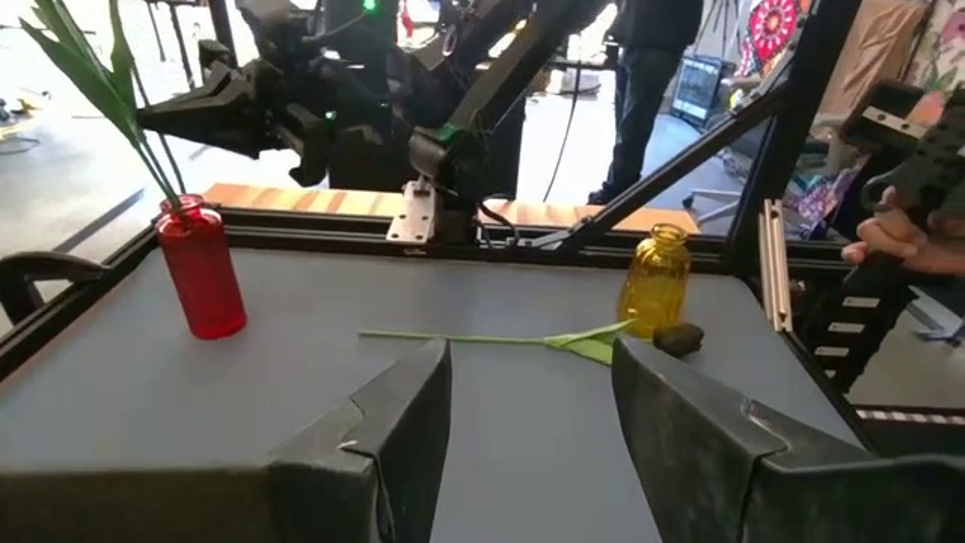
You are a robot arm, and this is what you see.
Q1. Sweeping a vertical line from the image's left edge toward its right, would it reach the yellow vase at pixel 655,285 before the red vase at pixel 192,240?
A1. No

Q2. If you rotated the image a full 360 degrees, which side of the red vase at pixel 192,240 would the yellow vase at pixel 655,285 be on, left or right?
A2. Right

